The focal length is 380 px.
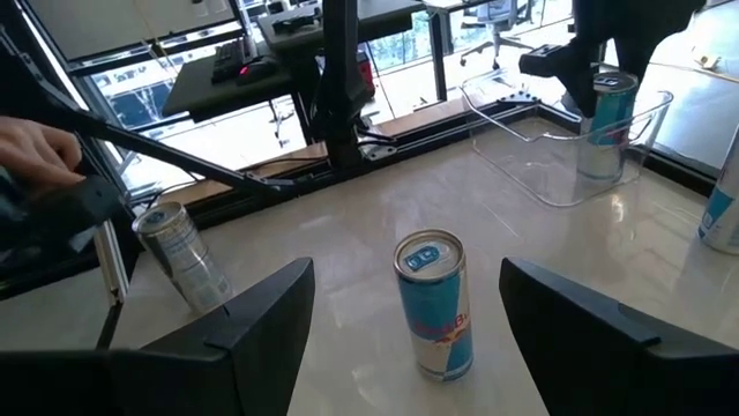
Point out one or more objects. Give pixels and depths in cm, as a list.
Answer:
- blue can (433, 303): 26.5 cm
- tilted silver can (183, 250): 39.4 cm

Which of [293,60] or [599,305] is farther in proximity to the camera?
[293,60]

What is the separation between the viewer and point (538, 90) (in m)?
0.740

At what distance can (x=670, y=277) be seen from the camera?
0.369 m

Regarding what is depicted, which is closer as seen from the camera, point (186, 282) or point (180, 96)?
point (186, 282)

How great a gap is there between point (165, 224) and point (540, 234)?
421mm

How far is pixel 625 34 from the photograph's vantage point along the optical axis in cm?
36.3

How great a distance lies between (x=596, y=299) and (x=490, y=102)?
731mm

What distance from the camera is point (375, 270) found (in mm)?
457

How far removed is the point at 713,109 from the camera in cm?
208.6

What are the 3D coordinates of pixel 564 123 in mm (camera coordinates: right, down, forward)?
(324, -148, 642)

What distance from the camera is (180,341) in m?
0.060

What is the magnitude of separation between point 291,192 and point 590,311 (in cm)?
58.3

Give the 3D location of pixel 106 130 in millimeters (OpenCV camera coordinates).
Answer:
(-360, -106, 495)

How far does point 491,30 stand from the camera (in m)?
3.319

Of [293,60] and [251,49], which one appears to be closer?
[293,60]

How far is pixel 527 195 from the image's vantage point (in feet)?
1.692

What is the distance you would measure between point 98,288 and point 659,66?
346.8cm
